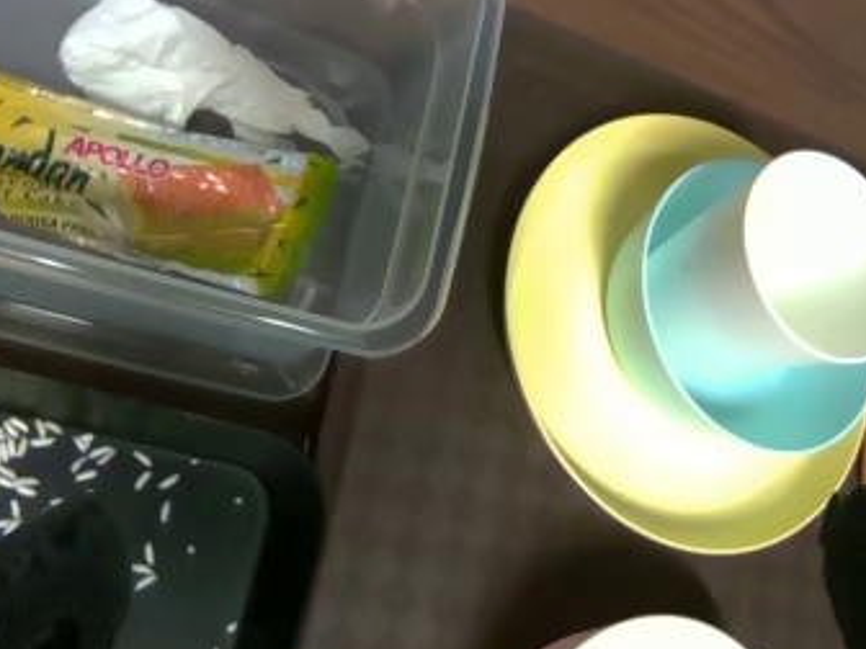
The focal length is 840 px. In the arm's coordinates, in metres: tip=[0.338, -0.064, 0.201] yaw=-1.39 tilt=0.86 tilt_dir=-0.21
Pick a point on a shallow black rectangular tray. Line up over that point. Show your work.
Shallow black rectangular tray: pixel (228, 529)
Where the gripper would land: (205, 520)
Offset right in the image ≈ 0.008 m
Offset up in the image ≈ -0.003 m
Image right, in the arm's axes = (cos(yaw), sin(yaw)) = (cos(-1.39), sin(-1.39)) = (0.180, -0.984)
Image up, in the arm's axes = (-sin(yaw), cos(yaw)) = (0.984, 0.180)
Move = offset right × image right + offset up × image up = 0.008 × (0.180, -0.984) + (-0.003) × (0.984, 0.180) = (-0.002, -0.008) m
Goal = tip + move = (0.338, -0.064) + (-0.002, -0.008) = (0.336, -0.072) m
Length of the move = √((-0.002)² + (-0.008)²) = 0.008 m
Already lined up (within 0.02 m)? 0.008 < 0.02, so yes
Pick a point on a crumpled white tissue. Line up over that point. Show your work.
Crumpled white tissue: pixel (194, 63)
Where the gripper would land: (205, 520)
Offset right in the image ≈ -0.023 m
Offset up in the image ≈ 0.147 m
Image right, in the arm's axes = (cos(yaw), sin(yaw)) = (cos(-1.39), sin(-1.39)) = (0.180, -0.984)
Image up, in the arm's axes = (-sin(yaw), cos(yaw)) = (0.984, 0.180)
Move = offset right × image right + offset up × image up = -0.023 × (0.180, -0.984) + 0.147 × (0.984, 0.180) = (0.141, 0.049) m
Goal = tip + move = (0.338, -0.064) + (0.141, 0.049) = (0.479, -0.015) m
Length of the move = √(0.141² + 0.049²) = 0.149 m
Already lined up (within 0.02 m)? 0.149 ≥ 0.02, so no
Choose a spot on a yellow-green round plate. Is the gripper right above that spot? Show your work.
Yellow-green round plate: pixel (568, 379)
Where the gripper would land: (205, 520)
Offset right in the image ≈ 0.133 m
Offset up in the image ≈ 0.055 m
Image right, in the arm's axes = (cos(yaw), sin(yaw)) = (cos(-1.39), sin(-1.39)) = (0.180, -0.984)
Image up, in the arm's axes = (-sin(yaw), cos(yaw)) = (0.984, 0.180)
Move = offset right × image right + offset up × image up = 0.133 × (0.180, -0.984) + 0.055 × (0.984, 0.180) = (0.078, -0.121) m
Goal = tip + move = (0.338, -0.064) + (0.078, -0.121) = (0.416, -0.185) m
Length of the move = √(0.078² + (-0.121)²) = 0.144 m
Lined up (within 0.02 m)? 0.144 ≥ 0.02, so no
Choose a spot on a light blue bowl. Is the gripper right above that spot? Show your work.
Light blue bowl: pixel (710, 354)
Where the gripper would land: (205, 520)
Offset right in the image ≈ 0.171 m
Offset up in the image ≈ 0.061 m
Image right, in the arm's axes = (cos(yaw), sin(yaw)) = (cos(-1.39), sin(-1.39)) = (0.180, -0.984)
Image up, in the arm's axes = (-sin(yaw), cos(yaw)) = (0.984, 0.180)
Move = offset right × image right + offset up × image up = 0.171 × (0.180, -0.984) + 0.061 × (0.984, 0.180) = (0.091, -0.157) m
Goal = tip + move = (0.338, -0.064) + (0.091, -0.157) = (0.429, -0.221) m
Length of the move = √(0.091² + (-0.157)²) = 0.181 m
Lined up (within 0.02 m)? 0.181 ≥ 0.02, so no
